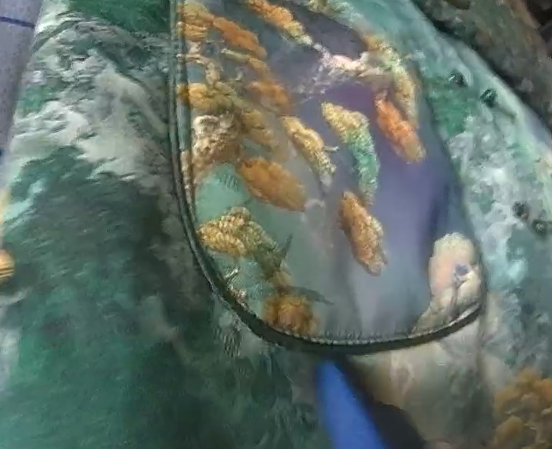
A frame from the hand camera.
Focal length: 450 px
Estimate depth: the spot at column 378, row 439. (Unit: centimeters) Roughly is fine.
approximately 8 cm
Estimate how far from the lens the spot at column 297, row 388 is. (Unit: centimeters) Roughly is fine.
approximately 10 cm
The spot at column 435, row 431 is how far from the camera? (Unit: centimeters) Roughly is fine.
approximately 14 cm
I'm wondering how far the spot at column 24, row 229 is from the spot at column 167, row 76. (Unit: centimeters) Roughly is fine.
approximately 6 cm
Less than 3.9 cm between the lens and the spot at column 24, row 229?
no
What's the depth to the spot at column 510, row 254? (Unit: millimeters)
approximately 201 mm
